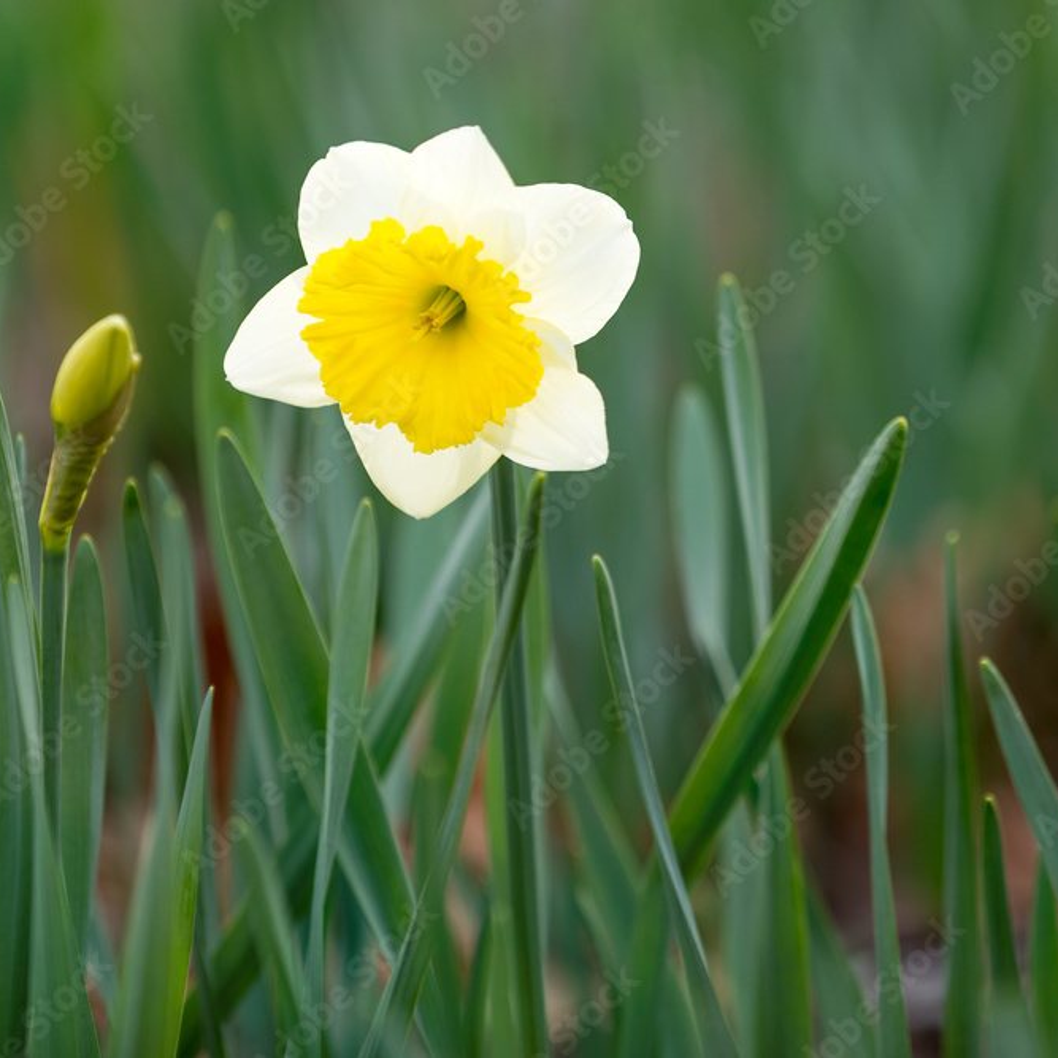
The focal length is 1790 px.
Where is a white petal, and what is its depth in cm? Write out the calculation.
Location: (575, 256)
Edges: (562, 184), (589, 338)
Span in pixels = sqrt((589 - 562)^2 + (338 - 184)^2) = 156 px
Real span ≈ 3.1 cm
Depth = focal length * real span / span in pixels = 1790 * 3.1 / 156 = 35.6 cm
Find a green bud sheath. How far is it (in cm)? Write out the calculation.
Location: (86, 419)
Edges: (48, 549), (116, 316)
Span in pixels = sqrt((116 - 48)^2 + (549 - 316)^2) = 243 px
Real span ≈ 4.9 cm
Depth = focal length * real span / span in pixels = 1790 * 4.9 / 243 = 36.1 cm
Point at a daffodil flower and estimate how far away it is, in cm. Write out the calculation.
Location: (441, 314)
Edges: (245, 321), (616, 308)
Span in pixels = sqrt((616 - 245)^2 + (321 - 308)^2) = 371 px
Real span ≈ 7.3 cm
Depth = focal length * real span / span in pixels = 1790 * 7.3 / 371 = 35.2 cm
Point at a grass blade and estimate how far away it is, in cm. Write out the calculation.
Location: (310, 697)
Edges: (224, 435), (391, 949)
Span in pixels = sqrt((391 - 224)^2 + (949 - 435)^2) = 540 px
Real span ≈ 11.9 cm
Depth = focal length * real span / span in pixels = 1790 * 11.9 / 540 = 39.4 cm
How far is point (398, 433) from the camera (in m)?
0.364
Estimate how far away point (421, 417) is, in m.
0.350
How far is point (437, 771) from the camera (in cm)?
45.4
